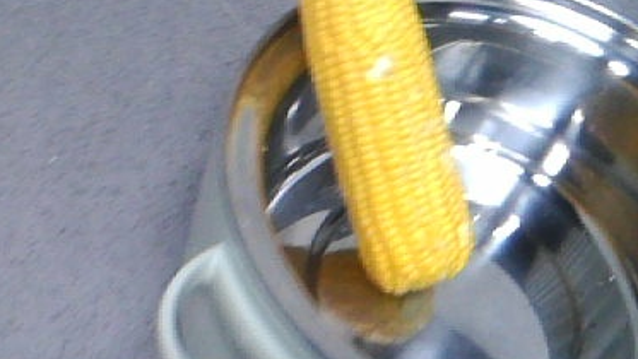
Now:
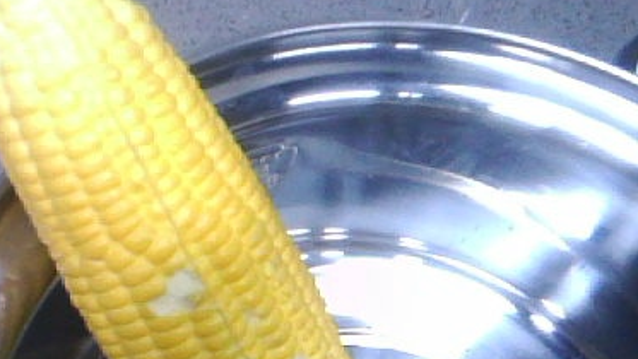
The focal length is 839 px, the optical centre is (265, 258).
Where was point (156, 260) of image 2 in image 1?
[372, 47]
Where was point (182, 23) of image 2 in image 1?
hidden
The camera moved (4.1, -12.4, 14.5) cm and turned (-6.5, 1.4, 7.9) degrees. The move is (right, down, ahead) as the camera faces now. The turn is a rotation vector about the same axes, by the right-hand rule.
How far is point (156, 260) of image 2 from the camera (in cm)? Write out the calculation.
Same point in image 1: (372, 47)
Lens distortion: small
Corrected for the turn = (372, 47) rotated by (6.5, -1.4, -7.9) degrees = (317, -69)
Shift in y = -69 − 260 = -329 px
Pixels from centre = -69 − 258 = -327 px
Depth = (focal length × move down − pixels from centre × move ahead) / shift = (839 × (-12.4) − (-327) × 14.5) / (-329) = (-10403.6 − (-4741.5)) / (-329) = -5662.1 / (-329) = 17.2 cm
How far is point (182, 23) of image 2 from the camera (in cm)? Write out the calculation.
Same point in image 1: hidden, so can't triangulate
Depth by eye ≈ 37.8 cm
